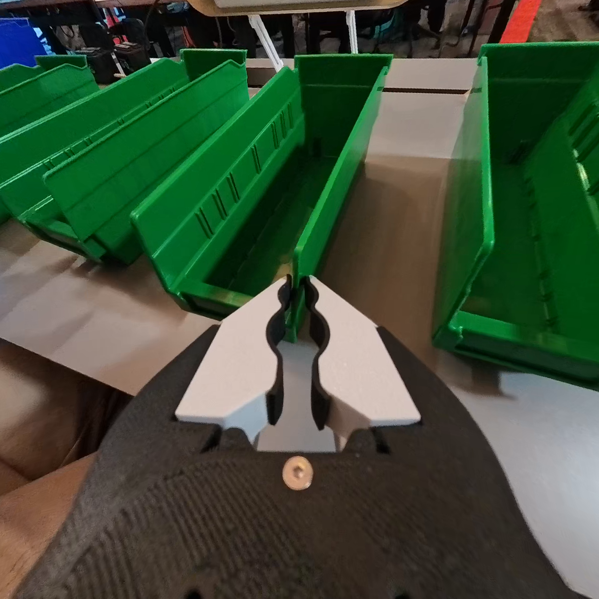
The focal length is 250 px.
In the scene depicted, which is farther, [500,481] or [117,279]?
[117,279]

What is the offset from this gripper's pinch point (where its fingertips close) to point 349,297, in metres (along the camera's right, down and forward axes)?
(0.044, 0.013, 0.068)

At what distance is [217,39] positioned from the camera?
1787 millimetres

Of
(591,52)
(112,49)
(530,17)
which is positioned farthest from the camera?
(530,17)

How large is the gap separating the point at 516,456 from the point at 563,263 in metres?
0.145

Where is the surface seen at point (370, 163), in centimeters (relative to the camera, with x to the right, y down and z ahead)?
(9.3, -17.9, 33.1)

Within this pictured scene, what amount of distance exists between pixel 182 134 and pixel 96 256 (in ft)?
0.496

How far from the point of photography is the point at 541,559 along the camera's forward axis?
43 millimetres

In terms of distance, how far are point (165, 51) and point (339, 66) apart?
2573mm

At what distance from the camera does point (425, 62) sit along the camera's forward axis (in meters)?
0.507

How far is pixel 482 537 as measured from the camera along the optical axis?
0.138ft

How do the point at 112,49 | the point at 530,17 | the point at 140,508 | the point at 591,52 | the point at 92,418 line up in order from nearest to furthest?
the point at 140,508, the point at 591,52, the point at 92,418, the point at 112,49, the point at 530,17

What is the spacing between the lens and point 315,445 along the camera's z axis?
0.531 feet

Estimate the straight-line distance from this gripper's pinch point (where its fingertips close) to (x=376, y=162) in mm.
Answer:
264

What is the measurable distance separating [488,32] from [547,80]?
12.675 feet

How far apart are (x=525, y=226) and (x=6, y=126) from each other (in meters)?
0.597

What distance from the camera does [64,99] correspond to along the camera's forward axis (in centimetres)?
35.1

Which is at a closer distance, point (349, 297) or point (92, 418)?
point (349, 297)

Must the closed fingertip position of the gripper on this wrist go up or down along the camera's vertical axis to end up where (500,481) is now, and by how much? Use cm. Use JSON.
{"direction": "down", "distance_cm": 5.2}

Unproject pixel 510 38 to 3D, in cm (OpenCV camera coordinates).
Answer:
(172.4, -212.9, 205.3)

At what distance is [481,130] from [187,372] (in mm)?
215

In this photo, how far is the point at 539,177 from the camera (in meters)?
0.254

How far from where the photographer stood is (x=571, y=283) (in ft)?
0.585

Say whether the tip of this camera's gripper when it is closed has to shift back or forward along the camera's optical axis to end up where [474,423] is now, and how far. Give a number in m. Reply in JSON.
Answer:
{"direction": "back", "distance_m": 0.090}

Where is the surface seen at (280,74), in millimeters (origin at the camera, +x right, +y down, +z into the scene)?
(-19, -223, 249)

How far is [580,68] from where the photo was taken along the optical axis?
22.7 centimetres

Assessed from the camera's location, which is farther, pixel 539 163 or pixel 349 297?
pixel 539 163
